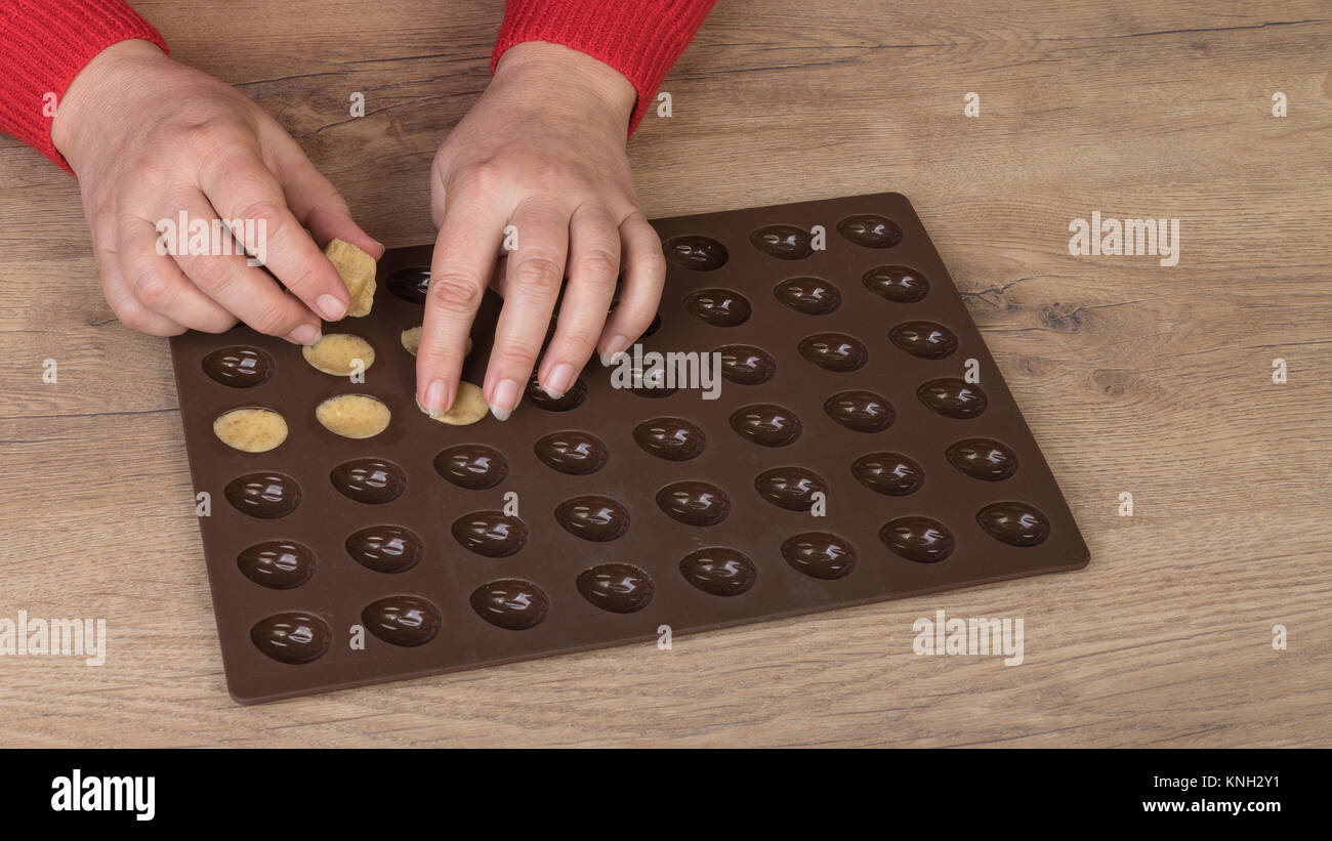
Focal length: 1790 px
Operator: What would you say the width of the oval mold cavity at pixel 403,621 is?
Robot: 0.7 inches.
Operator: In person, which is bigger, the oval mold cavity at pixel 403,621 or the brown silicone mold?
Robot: The brown silicone mold.
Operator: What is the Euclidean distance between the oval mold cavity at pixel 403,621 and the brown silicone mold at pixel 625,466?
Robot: 4.1 inches.
